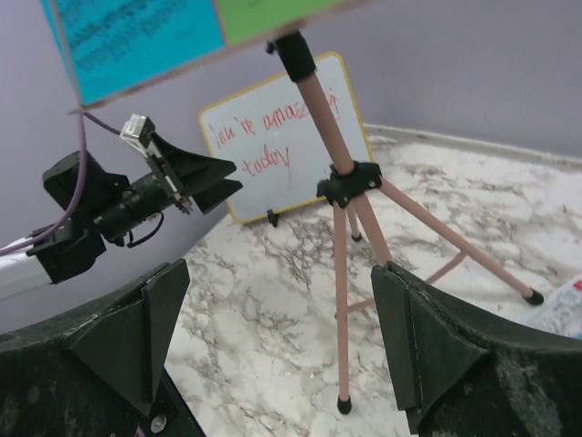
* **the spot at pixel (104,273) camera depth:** 84.5 cm.
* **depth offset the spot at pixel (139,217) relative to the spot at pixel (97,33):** 20.9 cm.
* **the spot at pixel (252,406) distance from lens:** 55.5 cm.
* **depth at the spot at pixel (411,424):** 10.3 cm.
